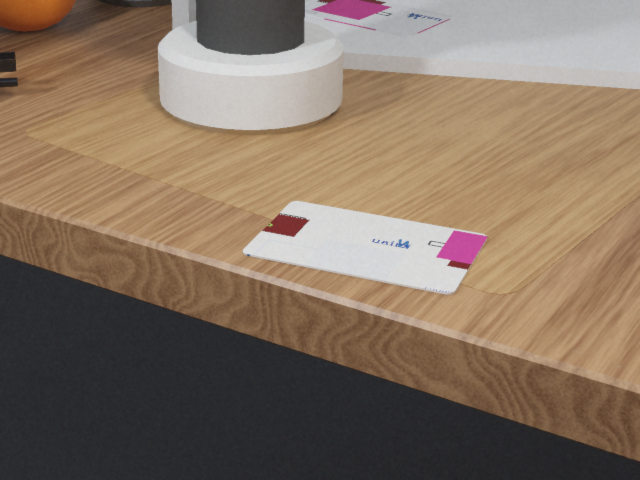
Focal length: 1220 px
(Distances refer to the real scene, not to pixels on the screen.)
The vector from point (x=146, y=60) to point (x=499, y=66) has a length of 19.8 cm.
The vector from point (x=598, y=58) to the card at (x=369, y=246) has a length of 26.0 cm.
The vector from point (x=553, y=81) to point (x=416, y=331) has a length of 27.9 cm.
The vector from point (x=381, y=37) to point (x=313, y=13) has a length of 6.0 cm.
